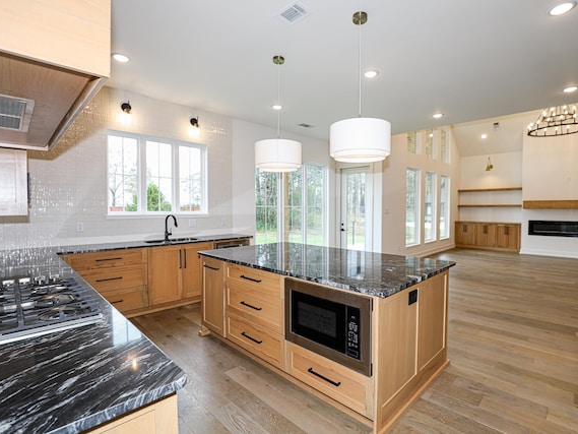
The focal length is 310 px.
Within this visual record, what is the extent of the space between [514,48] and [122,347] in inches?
146

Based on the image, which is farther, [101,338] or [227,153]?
[227,153]

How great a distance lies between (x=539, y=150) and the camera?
8.02 meters

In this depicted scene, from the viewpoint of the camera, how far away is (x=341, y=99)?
426 centimetres

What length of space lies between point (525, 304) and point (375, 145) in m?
3.70

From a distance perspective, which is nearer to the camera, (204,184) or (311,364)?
(311,364)

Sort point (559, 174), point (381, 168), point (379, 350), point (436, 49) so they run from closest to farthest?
point (379, 350)
point (436, 49)
point (381, 168)
point (559, 174)

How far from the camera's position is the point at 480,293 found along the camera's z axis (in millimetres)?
4653

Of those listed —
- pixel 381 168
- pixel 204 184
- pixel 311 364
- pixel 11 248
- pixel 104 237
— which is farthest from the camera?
pixel 381 168

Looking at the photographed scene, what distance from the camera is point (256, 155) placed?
301 centimetres

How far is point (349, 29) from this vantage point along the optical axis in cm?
259

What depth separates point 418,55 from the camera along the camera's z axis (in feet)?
9.77

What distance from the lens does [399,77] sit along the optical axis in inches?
138

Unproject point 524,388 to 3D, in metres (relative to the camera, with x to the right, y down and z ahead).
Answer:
(1.73, 1.26, 2.22)

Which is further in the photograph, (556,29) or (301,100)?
(301,100)

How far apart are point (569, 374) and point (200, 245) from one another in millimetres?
4018

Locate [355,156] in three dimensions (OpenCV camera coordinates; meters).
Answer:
(0.51, -0.47, 2.37)

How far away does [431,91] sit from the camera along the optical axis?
3911mm

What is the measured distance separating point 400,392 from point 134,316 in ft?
10.3

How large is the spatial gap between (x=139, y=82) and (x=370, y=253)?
3.33 meters

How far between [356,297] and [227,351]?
163 cm

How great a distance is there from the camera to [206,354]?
2859mm

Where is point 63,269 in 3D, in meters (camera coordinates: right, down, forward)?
(-1.52, 0.36, 2.18)
